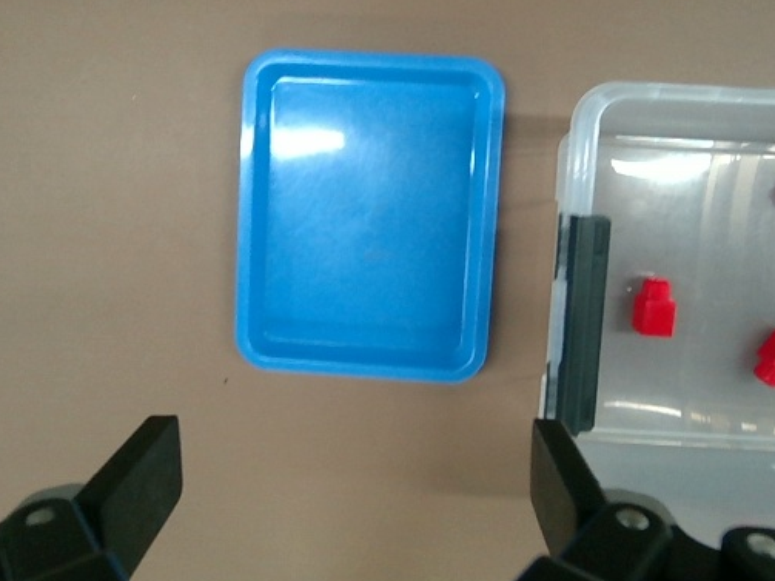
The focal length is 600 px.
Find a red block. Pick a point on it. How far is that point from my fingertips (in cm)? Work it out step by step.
Where the fingertips would meet: pixel (355, 454), depth ≈ 16.4 cm
Red block: pixel (650, 307), depth ≈ 60.1 cm
Forward = object depth − fingertip depth = 60.1 − 16.4 = 43.7 cm
Right of the fingertips ≈ 27.1 cm
Down from the fingertips ≈ 1.7 cm
Straight-line distance = √(forward² + right² + down²) = √(43.7² + 27.1² + 1.7²) = 51.4 cm
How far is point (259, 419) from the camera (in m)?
0.666
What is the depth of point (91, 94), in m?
0.643
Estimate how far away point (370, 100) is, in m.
0.630
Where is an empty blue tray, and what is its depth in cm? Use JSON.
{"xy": [369, 214], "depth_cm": 64.0}
